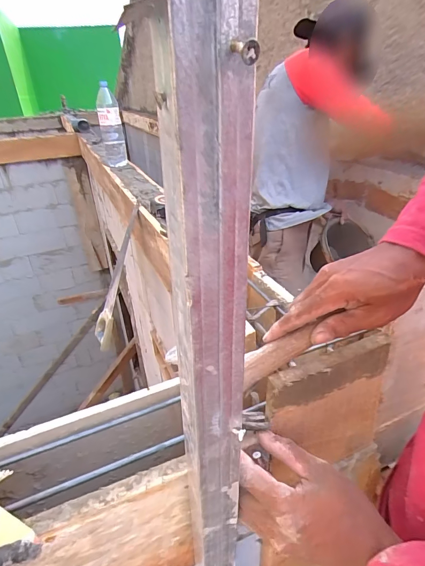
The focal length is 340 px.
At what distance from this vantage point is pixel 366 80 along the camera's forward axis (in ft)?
4.467

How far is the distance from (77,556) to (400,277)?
388mm

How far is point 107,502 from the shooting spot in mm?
298

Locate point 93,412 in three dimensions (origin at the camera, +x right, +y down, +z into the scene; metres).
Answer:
(-0.134, 0.145, 0.382)

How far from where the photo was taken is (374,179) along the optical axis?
1284 mm

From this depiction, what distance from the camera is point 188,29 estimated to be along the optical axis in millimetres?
116

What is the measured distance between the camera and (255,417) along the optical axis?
1.168 ft

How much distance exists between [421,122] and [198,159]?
1374 millimetres

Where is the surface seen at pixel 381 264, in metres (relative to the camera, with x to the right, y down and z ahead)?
(0.154, -0.017, 0.310)

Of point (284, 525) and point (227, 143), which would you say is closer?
point (227, 143)

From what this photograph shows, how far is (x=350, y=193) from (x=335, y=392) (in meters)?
1.237

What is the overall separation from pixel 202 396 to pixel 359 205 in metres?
1.337

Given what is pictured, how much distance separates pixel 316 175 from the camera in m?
1.171

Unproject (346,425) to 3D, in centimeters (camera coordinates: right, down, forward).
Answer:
(16.1, 17.1, 41.0)

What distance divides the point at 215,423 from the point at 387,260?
0.694 feet

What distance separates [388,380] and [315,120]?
36.83 inches

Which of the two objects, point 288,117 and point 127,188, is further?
point 127,188

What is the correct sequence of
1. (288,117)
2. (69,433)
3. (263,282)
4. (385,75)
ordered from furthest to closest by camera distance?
(385,75) > (288,117) > (263,282) > (69,433)

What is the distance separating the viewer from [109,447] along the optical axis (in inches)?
15.95

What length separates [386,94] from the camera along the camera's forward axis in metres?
1.341

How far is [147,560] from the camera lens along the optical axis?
363mm

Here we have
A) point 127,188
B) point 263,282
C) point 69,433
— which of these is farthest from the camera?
point 127,188

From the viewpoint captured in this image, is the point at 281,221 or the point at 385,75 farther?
the point at 385,75
